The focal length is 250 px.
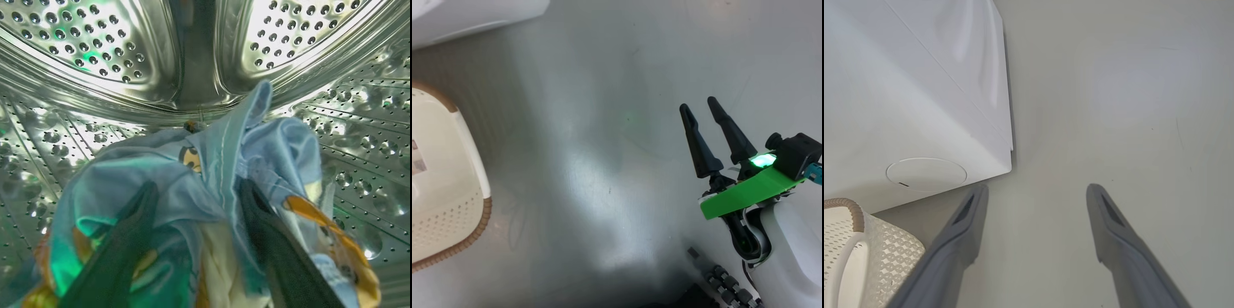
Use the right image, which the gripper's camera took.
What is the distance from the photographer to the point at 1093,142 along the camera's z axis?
358mm

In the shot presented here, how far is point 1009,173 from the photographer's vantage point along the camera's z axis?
0.394 meters

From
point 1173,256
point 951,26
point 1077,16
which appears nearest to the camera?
point 1173,256

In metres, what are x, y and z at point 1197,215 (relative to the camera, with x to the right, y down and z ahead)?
(0.185, 0.067, 0.268)

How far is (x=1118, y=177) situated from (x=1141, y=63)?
191mm

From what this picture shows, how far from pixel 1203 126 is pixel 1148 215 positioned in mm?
133

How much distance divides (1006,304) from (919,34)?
32.5 centimetres

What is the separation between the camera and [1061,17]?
1.656 feet

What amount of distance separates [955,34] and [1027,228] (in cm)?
27.3

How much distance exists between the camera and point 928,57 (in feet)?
0.799

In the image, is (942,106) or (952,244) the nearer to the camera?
(952,244)

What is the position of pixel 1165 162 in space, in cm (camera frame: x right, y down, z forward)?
(17.0, 1.0, 30.5)

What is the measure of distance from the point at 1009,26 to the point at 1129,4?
0.259 meters

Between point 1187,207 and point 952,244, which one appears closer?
point 952,244

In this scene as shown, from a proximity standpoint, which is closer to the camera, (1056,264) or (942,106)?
(942,106)

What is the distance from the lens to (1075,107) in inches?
15.57

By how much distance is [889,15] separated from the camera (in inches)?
8.01

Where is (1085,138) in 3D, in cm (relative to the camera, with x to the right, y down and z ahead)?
(8.5, -2.3, 36.5)

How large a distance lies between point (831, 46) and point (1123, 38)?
40.9cm

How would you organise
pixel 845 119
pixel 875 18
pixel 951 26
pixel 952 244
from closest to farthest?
pixel 952 244, pixel 875 18, pixel 845 119, pixel 951 26

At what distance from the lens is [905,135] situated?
0.875ft

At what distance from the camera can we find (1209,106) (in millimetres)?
311

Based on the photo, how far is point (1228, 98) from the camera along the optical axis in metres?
0.305
